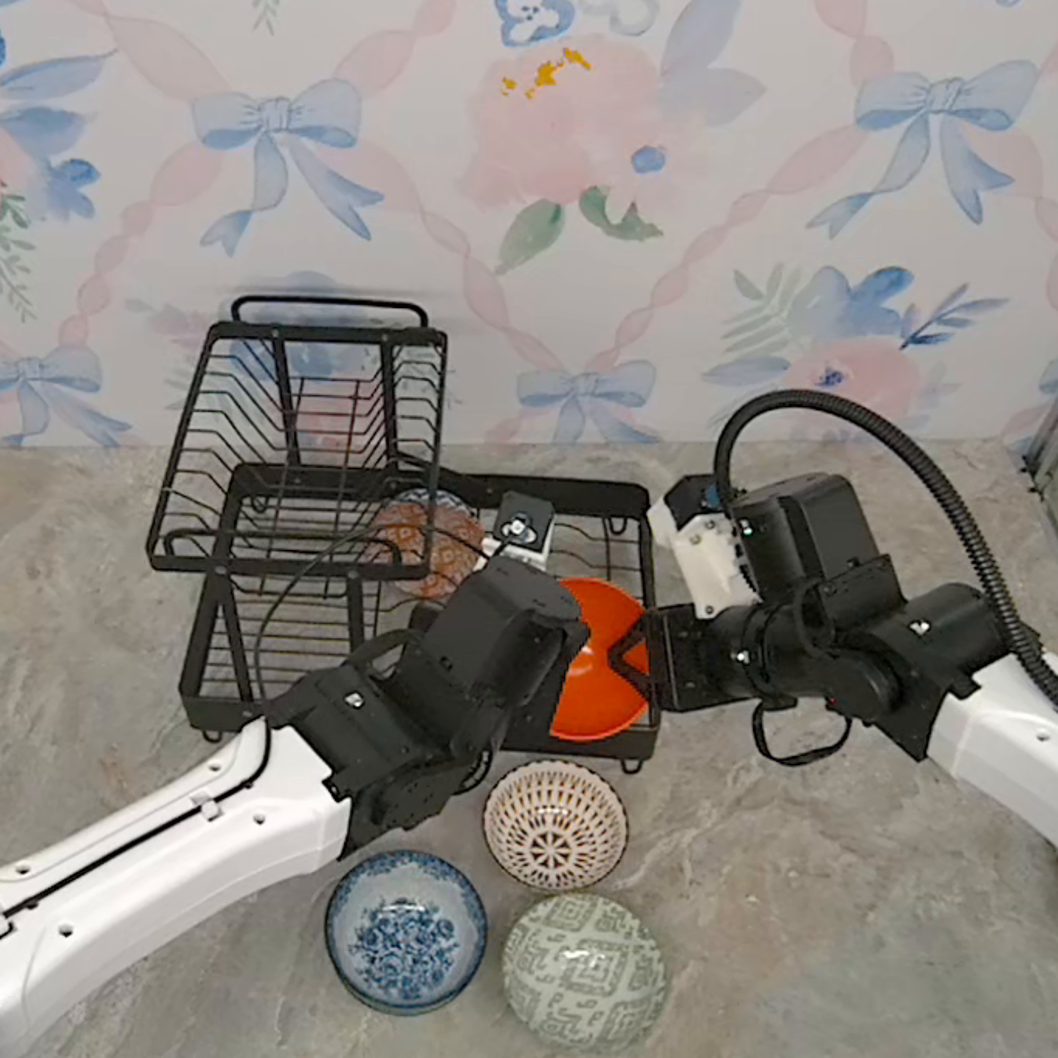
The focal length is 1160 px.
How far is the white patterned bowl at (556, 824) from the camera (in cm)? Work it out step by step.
Opposite edges: (480, 824), (631, 824)
Physical size ≈ 11.9 cm
Size in the image = 631 - 480 = 151 px
Depth = focal length * physical size / size in the image = 1160 * 11.9 / 151 = 91.4 cm
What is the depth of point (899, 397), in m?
1.220
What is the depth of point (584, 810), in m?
0.945
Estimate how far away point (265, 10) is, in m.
0.913
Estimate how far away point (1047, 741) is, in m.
0.520
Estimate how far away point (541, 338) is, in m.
1.157
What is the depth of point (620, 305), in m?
1.128
